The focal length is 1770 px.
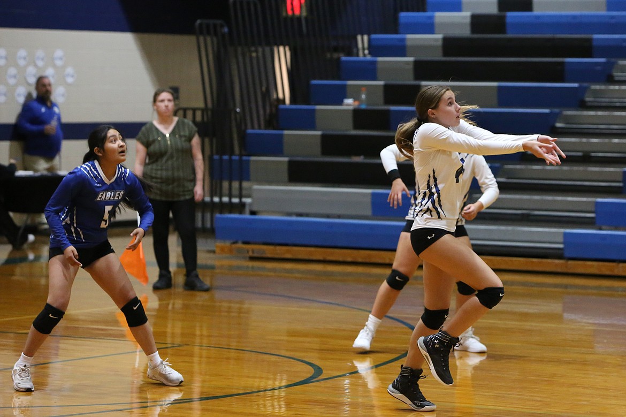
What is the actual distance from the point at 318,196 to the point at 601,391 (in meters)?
9.08

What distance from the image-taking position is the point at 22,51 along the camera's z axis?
67.4 feet

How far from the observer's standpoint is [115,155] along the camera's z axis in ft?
28.2

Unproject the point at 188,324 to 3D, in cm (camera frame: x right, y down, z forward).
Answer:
(-82, 77, 1170)

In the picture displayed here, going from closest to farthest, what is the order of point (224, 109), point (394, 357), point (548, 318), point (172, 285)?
point (394, 357)
point (548, 318)
point (172, 285)
point (224, 109)

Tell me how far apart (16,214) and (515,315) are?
966cm

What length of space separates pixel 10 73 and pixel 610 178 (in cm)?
739

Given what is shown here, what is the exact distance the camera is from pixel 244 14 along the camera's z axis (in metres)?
22.0

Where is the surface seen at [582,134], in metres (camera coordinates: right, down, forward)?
(2.71, -0.74, 17.81)

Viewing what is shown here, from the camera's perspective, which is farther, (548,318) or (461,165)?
(548,318)

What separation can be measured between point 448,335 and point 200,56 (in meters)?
11.9

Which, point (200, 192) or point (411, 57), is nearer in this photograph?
point (200, 192)

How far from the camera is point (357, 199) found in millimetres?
17161

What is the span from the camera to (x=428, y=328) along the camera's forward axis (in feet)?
26.5

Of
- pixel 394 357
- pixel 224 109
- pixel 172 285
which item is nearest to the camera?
pixel 394 357

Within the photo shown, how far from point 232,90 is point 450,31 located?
329 cm

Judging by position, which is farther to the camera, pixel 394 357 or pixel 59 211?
pixel 394 357

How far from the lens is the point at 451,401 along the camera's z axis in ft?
27.0

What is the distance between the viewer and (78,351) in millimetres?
10164

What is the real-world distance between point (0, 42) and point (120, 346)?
413 inches

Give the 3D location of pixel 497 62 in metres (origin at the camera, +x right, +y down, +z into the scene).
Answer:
(2.00, -1.59, 19.24)

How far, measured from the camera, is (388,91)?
1943cm

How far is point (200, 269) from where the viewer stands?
16336mm
